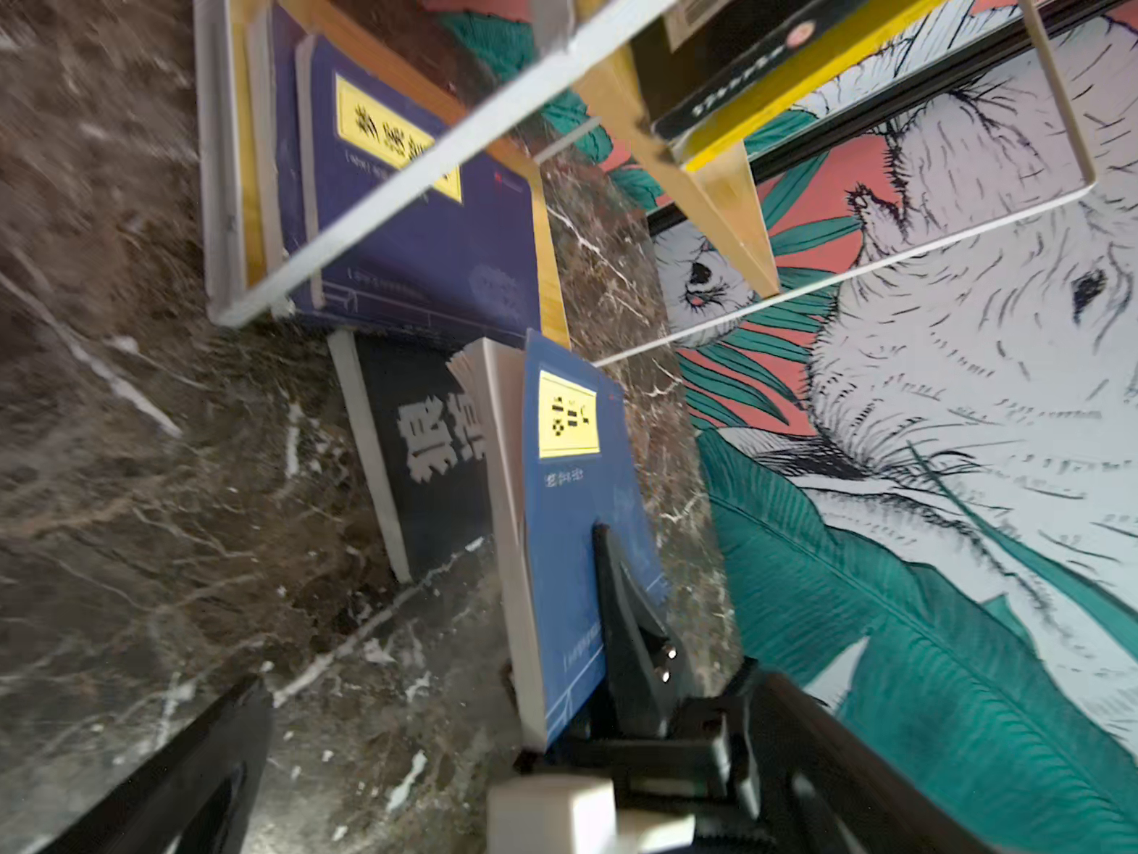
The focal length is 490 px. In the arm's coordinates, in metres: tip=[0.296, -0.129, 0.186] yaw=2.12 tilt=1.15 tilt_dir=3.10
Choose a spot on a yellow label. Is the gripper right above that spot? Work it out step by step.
Yellow label: pixel (566, 403)
Going straight down, the gripper lands at: (157, 671)
Offset right in the picture: about 0.089 m
Offset up in the picture: about 0.101 m
Picture right, in the arm's axes = (cos(yaw), sin(yaw)) = (cos(2.12), sin(2.12)) = (-0.522, 0.853)
Picture up, in the arm's axes = (-sin(yaw), cos(yaw)) = (-0.853, -0.522)
Move = offset right * picture right + offset up * picture up = 0.089 * (-0.522, 0.853) + 0.101 * (-0.853, -0.522) = (-0.133, 0.023) m
New position = tip + move = (0.296, -0.129) + (-0.133, 0.023) = (0.163, -0.106) m
Length of the move = sqrt((-0.133)^2 + 0.023^2) = 0.135 m
Lined up (within 0.02 m)? 0.135 >= 0.02, so no
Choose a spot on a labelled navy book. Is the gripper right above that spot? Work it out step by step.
Labelled navy book: pixel (561, 473)
Going straight down, the gripper lands at: (157, 671)
Offset right in the picture: about 0.087 m
Offset up in the picture: about 0.071 m
Picture right, in the arm's axes = (cos(yaw), sin(yaw)) = (cos(2.12), sin(2.12)) = (-0.522, 0.853)
Picture up, in the arm's axes = (-sin(yaw), cos(yaw)) = (-0.853, -0.522)
Move = offset right * picture right + offset up * picture up = 0.087 * (-0.522, 0.853) + 0.071 * (-0.853, -0.522) = (-0.106, 0.037) m
New position = tip + move = (0.296, -0.129) + (-0.106, 0.037) = (0.190, -0.092) m
Length of the move = sqrt((-0.106)^2 + 0.037^2) = 0.112 m
Lined up (within 0.02 m)? 0.112 >= 0.02, so no
